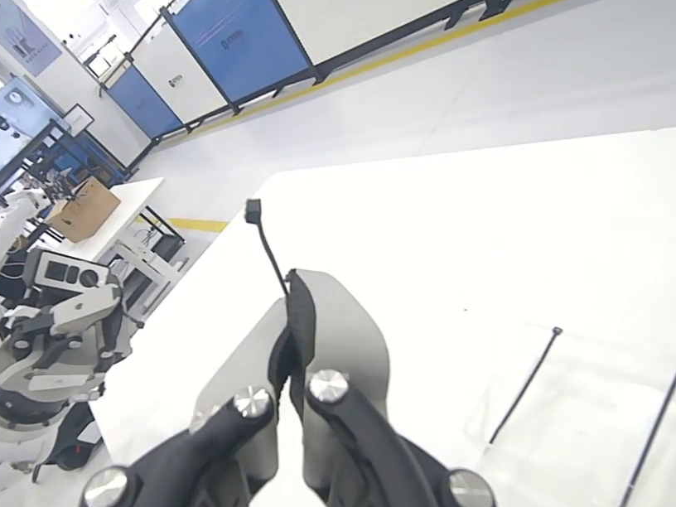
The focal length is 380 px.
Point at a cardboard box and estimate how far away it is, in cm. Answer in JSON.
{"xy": [77, 218], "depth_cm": 166.8}
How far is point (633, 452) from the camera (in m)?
0.22
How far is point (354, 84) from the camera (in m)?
2.46
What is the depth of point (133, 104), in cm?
476.8
